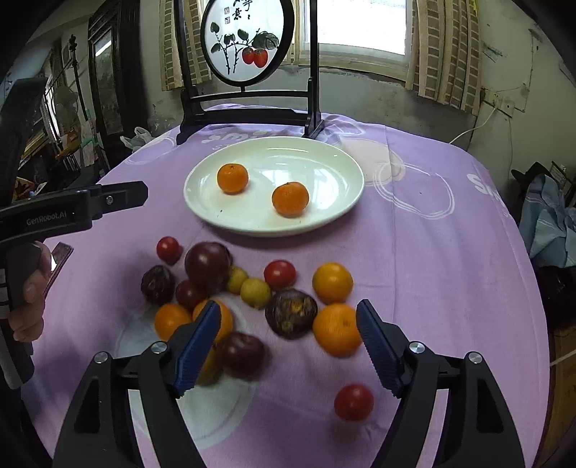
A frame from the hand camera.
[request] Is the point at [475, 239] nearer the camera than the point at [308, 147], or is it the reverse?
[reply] Going with the point at [475, 239].
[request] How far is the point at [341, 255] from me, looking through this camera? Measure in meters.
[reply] About 0.242 metres.
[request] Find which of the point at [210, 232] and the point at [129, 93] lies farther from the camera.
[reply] The point at [129, 93] is further.
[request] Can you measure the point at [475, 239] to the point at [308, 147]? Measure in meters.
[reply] Roughly 0.319 metres.
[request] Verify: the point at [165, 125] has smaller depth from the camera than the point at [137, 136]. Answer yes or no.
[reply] No.
